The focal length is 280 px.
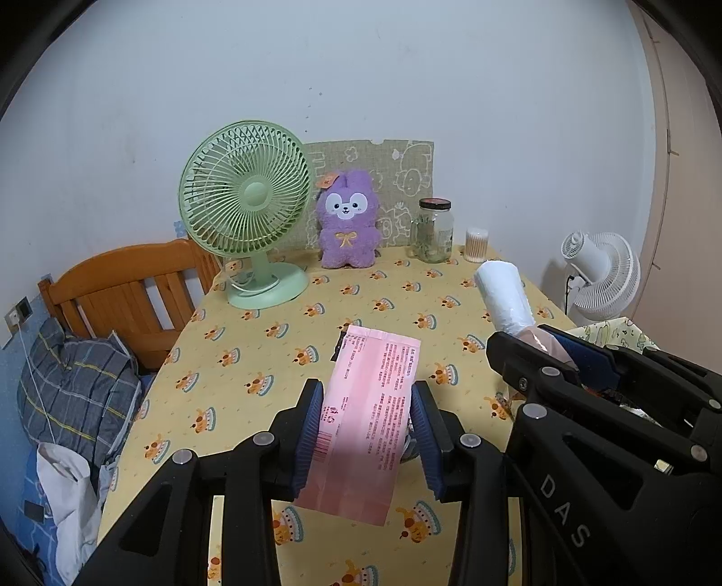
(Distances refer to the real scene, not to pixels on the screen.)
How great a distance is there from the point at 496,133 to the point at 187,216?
71.9cm

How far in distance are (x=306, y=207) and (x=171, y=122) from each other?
0.483 m

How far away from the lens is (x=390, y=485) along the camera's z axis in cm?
9.5

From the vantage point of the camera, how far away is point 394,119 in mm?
527

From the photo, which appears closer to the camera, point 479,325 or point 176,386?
point 176,386

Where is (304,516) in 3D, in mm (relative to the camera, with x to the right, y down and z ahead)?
(-52, 176, 193)

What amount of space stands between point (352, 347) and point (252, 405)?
0.752 ft

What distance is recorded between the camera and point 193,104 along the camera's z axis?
0.426 metres

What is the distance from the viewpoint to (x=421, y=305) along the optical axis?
1.533ft

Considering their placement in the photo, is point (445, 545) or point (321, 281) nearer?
point (445, 545)

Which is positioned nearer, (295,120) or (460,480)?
(460,480)

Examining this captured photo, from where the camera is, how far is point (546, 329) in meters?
0.119

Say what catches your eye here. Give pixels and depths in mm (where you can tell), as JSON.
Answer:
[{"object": "white roll", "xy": [503, 293], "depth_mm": 134}, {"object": "fabric basket", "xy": [614, 331]}, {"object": "pink packet", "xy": [368, 419], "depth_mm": 109}, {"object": "desk", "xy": [253, 343], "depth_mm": 398}, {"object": "patterned board", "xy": [406, 180], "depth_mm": 615}]

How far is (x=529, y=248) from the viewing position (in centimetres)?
74.0

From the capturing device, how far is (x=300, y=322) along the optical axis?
17.31 inches

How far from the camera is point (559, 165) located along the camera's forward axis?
592 millimetres

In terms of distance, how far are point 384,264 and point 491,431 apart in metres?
0.438

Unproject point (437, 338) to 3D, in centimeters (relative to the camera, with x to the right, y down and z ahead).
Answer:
(10.6, 3.4, 39.2)
